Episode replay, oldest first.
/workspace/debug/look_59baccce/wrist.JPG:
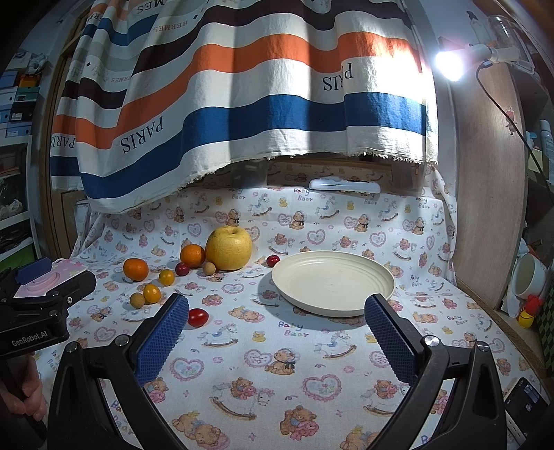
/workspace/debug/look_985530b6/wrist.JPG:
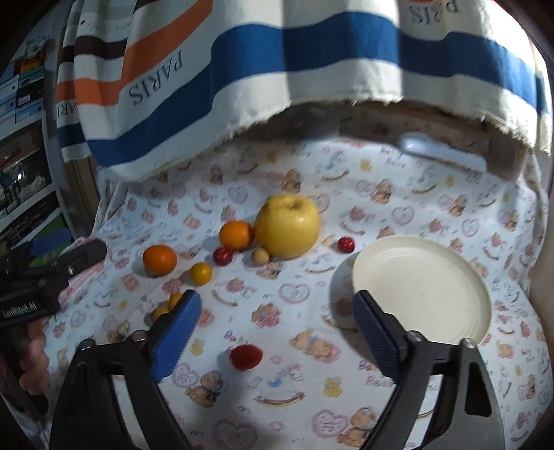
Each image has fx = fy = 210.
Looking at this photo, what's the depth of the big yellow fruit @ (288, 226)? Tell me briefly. Estimated at 10.0 in.
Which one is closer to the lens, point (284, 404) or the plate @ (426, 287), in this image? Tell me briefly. Point (284, 404) is nearer.
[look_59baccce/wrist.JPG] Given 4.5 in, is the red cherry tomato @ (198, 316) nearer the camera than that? No
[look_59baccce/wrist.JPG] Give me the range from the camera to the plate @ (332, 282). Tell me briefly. Depth: 13.1 in.
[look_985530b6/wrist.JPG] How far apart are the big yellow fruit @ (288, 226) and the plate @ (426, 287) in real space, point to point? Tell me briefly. Close to 7.7 in.
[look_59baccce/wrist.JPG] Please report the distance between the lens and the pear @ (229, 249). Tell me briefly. 14.2 in, roughly.
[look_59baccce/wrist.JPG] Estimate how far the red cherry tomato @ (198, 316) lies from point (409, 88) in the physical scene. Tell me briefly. About 19.4 in, straight-line.
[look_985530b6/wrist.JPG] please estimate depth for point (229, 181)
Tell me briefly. Depth: 13.4 in.
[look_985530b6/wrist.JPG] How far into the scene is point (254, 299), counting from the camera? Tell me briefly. It's 9.2 in away.
